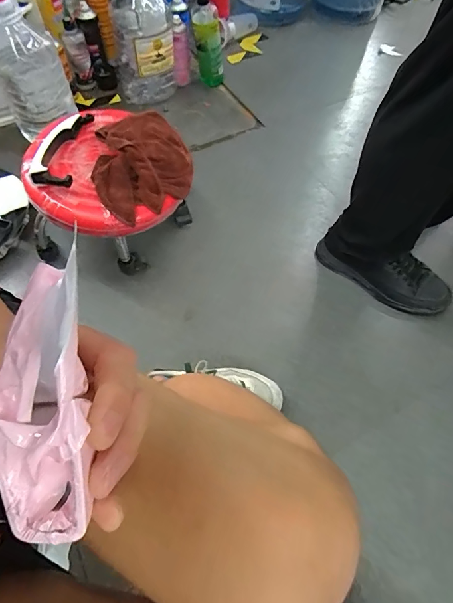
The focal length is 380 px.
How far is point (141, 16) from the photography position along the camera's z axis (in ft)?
3.359

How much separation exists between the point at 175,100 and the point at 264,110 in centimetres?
27.2

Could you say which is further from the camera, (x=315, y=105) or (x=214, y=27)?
(x=315, y=105)

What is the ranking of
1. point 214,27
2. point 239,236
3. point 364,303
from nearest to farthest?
point 364,303
point 239,236
point 214,27

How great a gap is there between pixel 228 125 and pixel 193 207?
302 mm

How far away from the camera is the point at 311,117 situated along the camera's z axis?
3.846ft

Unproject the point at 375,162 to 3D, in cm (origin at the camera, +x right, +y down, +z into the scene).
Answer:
(23.6, -22.4, 60.4)

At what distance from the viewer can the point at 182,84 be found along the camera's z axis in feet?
3.807

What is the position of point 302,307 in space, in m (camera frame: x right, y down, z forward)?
(0.158, 0.009, 0.805)

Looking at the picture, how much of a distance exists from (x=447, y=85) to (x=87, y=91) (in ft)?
3.462

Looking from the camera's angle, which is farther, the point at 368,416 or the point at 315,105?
the point at 315,105

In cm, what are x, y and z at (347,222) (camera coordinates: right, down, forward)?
(23.5, -15.8, 74.4)

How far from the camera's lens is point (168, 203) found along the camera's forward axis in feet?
2.428

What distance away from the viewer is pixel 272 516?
0.190 m

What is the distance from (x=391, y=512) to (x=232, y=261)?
55.6cm

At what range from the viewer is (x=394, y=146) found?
0.558 metres

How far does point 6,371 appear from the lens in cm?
16.4

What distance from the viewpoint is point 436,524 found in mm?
618

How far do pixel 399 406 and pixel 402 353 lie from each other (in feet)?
0.345

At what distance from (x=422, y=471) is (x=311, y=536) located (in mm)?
567

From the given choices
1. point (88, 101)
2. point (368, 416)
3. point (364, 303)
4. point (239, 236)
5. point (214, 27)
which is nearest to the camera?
point (368, 416)

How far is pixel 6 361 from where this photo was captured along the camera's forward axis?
16.5 cm
